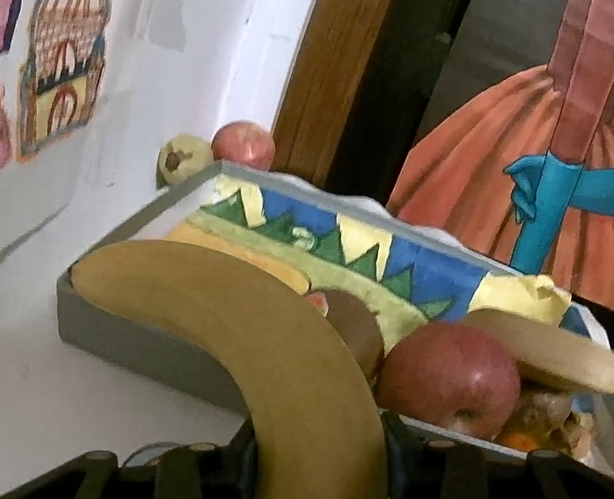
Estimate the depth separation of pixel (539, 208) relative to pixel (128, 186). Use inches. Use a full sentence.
The distance from the camera to pixel (539, 208) exceeds that to pixel (128, 186) by 14.5 inches.

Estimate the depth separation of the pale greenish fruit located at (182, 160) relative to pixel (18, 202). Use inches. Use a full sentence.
The distance from the camera to the pale greenish fruit located at (182, 160) exceeds that to pixel (18, 202) by 7.5 inches.

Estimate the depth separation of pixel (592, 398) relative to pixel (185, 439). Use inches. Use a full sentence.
The distance from the camera to pixel (592, 398) exceeds that to pixel (185, 439) by 3.8 inches.

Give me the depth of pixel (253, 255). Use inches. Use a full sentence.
Pixel (253, 255) sits 14.3 inches from the camera.

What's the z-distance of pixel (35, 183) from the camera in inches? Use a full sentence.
The camera is separated from pixel (35, 183) by 9.3 inches.

